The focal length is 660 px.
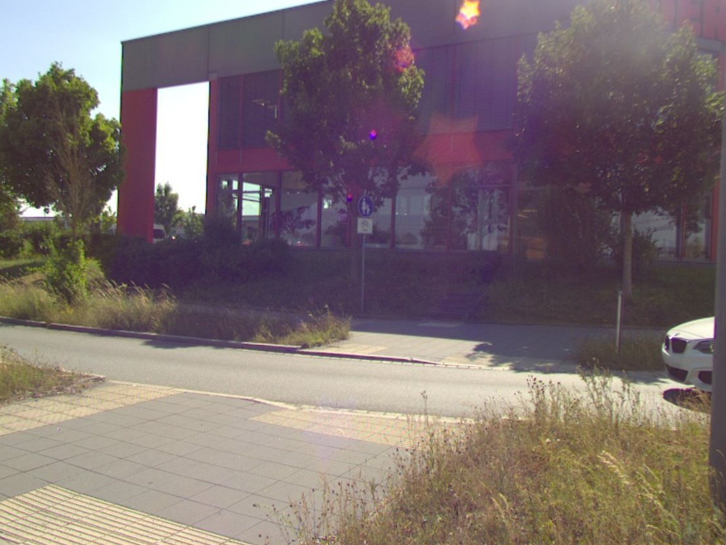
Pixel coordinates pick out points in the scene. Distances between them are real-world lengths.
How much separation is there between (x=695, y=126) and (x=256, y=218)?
85.5 feet

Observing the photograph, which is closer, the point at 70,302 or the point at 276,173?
the point at 70,302

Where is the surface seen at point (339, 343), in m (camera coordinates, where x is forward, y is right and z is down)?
(12.52, -0.45, 1.30)

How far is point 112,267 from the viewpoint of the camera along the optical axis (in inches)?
881

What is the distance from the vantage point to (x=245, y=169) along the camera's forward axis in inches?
1195

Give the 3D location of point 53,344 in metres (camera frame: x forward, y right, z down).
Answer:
(11.41, -5.50, 1.24)

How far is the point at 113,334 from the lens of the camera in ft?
43.6

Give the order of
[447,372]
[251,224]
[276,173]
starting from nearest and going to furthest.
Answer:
[447,372]
[276,173]
[251,224]

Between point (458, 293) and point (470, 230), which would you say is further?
point (470, 230)

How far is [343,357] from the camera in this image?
11.1m

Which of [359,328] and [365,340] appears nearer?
[365,340]

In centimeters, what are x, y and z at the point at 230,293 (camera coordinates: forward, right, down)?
(2098, -425, 67)

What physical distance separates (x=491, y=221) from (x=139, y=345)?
1633cm

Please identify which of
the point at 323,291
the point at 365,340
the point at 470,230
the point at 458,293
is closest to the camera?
the point at 365,340

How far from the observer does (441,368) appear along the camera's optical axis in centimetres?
1040

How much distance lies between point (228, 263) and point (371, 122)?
23.2ft

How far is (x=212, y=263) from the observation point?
21766 millimetres

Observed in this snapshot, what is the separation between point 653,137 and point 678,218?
10673 millimetres

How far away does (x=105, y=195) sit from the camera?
25797 millimetres

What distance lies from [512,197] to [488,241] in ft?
17.0

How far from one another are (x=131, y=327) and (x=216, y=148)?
19254mm

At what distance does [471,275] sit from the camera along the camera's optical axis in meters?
21.8

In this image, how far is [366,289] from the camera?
2000 cm
